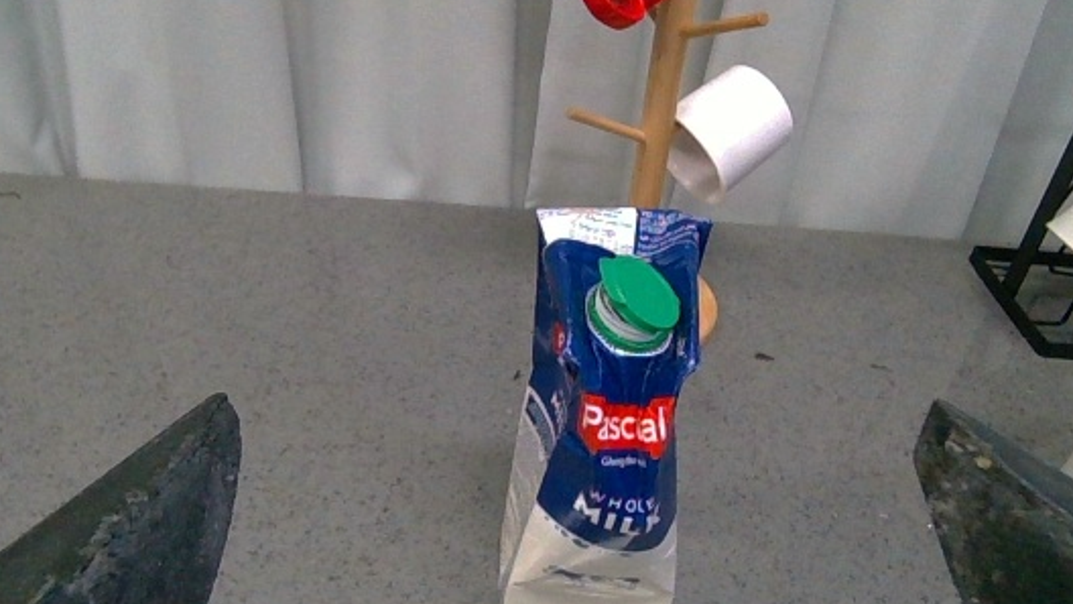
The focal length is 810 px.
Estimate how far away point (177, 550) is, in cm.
8.3
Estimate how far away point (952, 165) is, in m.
0.682
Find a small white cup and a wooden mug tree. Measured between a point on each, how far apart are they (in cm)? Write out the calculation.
Small white cup: at (734, 121), depth: about 51.2 cm
Wooden mug tree: at (675, 15), depth: about 46.8 cm
Offset across the image: about 7.1 cm
Depth offset = 51.2 - 46.8 = 4.4 cm
Straight-line distance = sqrt(offset across the image^2 + depth offset^2) = sqrt(7.1^2 + 4.4^2) = 8.4 cm
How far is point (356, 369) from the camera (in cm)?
52.7
